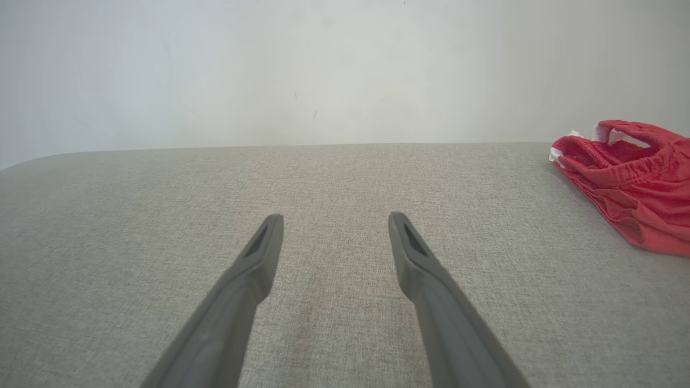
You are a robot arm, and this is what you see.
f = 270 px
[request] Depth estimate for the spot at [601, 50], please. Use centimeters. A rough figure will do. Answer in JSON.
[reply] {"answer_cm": 39}
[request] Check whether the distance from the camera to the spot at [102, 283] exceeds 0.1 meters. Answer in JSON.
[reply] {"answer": true}
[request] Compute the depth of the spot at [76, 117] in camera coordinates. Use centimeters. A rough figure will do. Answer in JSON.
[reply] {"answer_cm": 57}
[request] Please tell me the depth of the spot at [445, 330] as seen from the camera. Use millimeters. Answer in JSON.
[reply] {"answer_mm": 63}
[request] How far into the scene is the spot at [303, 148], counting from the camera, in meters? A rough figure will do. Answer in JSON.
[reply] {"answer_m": 0.35}
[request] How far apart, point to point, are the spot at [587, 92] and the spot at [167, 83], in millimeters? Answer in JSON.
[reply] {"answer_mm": 776}
